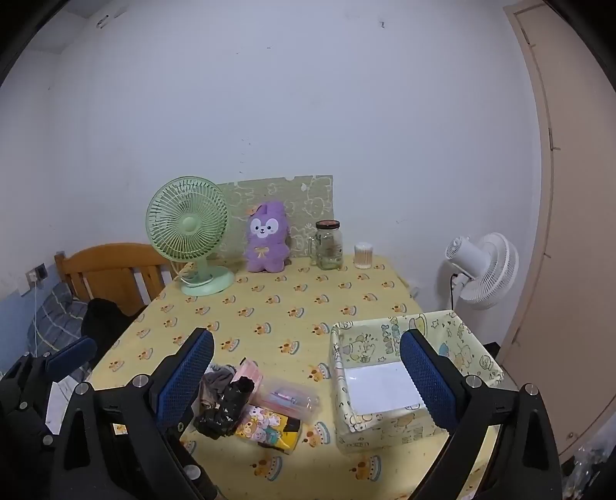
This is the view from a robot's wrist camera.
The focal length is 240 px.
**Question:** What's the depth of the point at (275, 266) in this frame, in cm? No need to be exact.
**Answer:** 72 cm.

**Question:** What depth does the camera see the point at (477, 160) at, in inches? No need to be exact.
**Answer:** 27 in.

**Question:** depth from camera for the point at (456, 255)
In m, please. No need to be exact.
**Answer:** 0.66 m.

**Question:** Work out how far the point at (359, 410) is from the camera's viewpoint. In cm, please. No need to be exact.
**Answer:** 27 cm.

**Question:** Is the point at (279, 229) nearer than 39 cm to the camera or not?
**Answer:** No.

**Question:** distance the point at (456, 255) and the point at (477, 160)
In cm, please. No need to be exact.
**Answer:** 43 cm.

